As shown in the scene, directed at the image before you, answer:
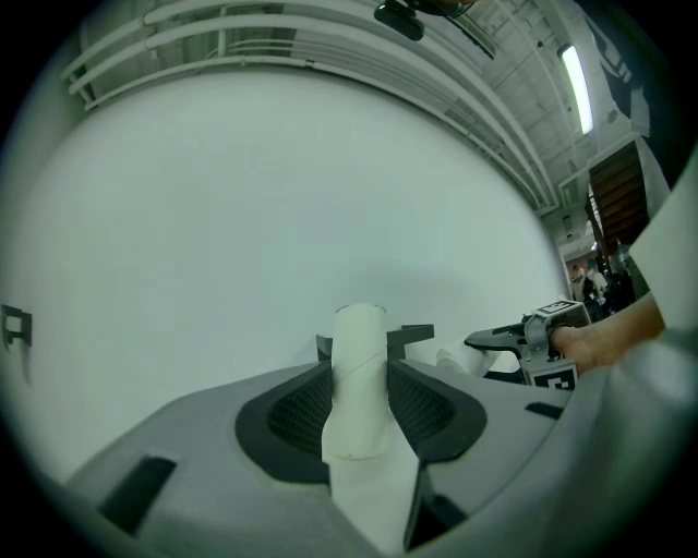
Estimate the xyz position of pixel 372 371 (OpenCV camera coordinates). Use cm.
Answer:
(1.4, 6.5, 10.8)

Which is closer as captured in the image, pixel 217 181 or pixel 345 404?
pixel 345 404

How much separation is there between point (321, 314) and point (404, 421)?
0.21 meters

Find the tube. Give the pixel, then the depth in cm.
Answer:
(359, 350), 11.1 cm

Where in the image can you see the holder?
(417,332)

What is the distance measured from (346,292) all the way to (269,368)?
0.18 metres

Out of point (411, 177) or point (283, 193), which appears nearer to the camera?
point (283, 193)

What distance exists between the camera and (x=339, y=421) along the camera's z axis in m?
0.10

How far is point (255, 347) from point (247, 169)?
0.37 m

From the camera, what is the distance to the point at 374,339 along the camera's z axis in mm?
115

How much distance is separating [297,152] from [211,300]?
40.1 cm

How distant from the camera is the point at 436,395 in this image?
0.07 metres

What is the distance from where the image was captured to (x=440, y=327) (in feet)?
1.15

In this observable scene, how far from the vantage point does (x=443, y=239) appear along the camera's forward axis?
1.450ft

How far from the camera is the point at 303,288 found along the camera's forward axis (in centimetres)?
27.6

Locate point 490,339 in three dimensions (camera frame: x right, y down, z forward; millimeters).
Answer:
(206, 90, 196)

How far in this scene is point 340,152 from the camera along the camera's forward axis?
1.334ft

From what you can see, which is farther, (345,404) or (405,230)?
(405,230)

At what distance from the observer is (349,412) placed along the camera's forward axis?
10.1cm
